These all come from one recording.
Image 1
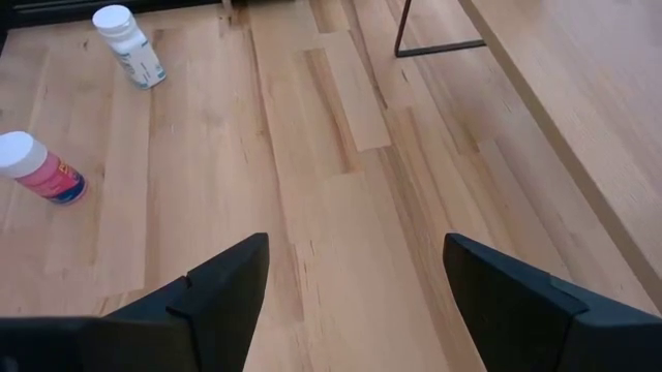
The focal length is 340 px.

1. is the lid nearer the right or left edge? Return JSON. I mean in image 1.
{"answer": "left"}
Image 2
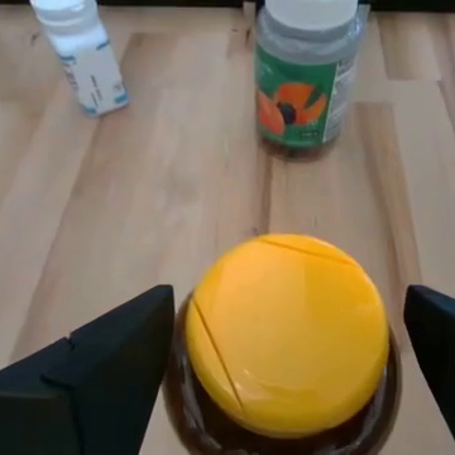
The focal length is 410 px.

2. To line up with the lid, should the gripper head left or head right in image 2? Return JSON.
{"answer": "right"}
